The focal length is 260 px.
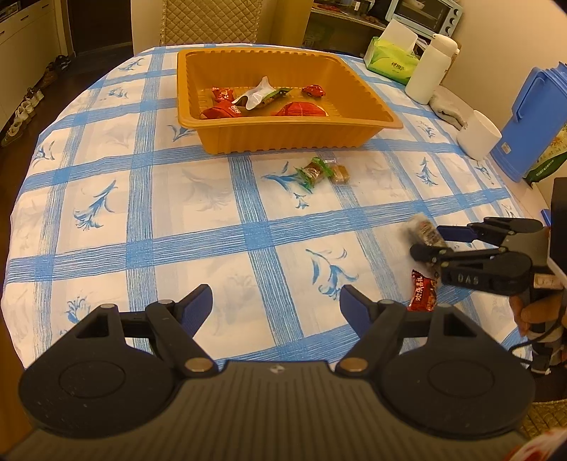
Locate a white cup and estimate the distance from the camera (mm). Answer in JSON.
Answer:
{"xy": [477, 135], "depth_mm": 400}

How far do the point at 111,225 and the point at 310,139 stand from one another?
24.6cm

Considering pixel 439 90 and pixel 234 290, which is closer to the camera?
pixel 234 290

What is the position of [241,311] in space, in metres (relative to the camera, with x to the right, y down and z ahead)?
(-0.029, 0.072, 0.210)

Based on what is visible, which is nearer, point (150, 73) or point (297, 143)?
point (297, 143)

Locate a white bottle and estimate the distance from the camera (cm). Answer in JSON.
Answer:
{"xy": [430, 67], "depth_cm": 44.6}

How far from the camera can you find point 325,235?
0.870 ft

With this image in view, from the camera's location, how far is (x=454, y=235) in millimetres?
260

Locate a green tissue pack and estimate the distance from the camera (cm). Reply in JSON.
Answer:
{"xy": [389, 60], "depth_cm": 52.1}

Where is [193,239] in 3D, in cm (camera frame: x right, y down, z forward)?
(-7.8, 1.3, 23.7)

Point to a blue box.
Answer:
[532, 120]

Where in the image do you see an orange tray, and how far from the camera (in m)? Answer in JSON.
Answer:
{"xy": [283, 138], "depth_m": 0.295}

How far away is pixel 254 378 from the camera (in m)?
0.055

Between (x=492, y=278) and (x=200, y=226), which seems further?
(x=200, y=226)

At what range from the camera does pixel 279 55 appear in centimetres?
36.7

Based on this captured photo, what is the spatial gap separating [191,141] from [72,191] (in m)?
0.160

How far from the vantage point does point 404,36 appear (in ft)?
1.585

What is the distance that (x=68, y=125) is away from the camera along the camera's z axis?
0.287 meters

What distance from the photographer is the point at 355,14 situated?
85.7 cm

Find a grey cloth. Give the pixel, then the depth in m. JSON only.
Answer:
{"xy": [446, 106], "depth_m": 0.494}

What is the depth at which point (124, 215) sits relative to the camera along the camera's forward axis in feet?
0.769

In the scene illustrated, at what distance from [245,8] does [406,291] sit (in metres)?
1.194

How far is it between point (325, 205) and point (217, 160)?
0.133m
